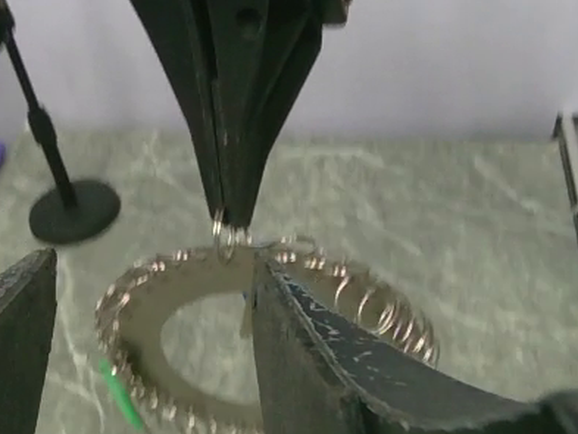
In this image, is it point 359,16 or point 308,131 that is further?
point 308,131

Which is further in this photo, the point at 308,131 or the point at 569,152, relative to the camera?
the point at 308,131

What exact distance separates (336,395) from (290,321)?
0.03 m

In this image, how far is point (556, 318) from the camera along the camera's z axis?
58.6cm

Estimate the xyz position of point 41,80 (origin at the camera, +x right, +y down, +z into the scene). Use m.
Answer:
(-0.358, -0.199, 0.873)

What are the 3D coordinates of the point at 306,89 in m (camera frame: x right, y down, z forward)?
(0.020, -0.162, 0.814)

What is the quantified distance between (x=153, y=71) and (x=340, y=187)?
30.6 centimetres

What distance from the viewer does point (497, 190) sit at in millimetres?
711

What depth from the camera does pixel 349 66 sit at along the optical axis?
78.6cm

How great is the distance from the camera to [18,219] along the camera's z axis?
0.73 m

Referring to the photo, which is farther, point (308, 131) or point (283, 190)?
point (308, 131)

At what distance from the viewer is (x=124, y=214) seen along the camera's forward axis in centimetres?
72.8

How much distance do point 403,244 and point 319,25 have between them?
0.44 metres

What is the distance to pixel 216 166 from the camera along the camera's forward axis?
21.8 cm

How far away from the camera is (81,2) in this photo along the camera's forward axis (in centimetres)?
77.9

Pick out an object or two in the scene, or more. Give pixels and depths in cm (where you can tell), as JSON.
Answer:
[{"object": "green key", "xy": [121, 395]}, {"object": "black stand", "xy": [74, 211], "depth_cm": 71.6}]

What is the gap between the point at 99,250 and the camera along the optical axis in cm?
68.6

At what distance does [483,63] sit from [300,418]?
729 millimetres
